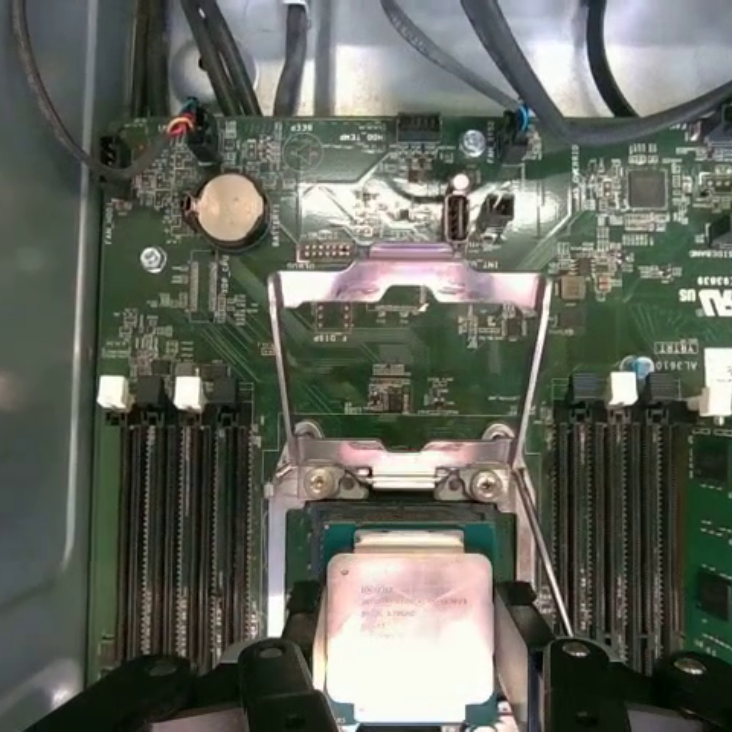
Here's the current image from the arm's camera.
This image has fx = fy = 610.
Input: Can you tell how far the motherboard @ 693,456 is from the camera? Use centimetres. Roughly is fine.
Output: 16 centimetres
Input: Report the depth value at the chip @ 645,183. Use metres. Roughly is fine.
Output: 0.18 metres
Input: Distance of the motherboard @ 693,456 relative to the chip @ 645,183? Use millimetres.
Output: 80 millimetres
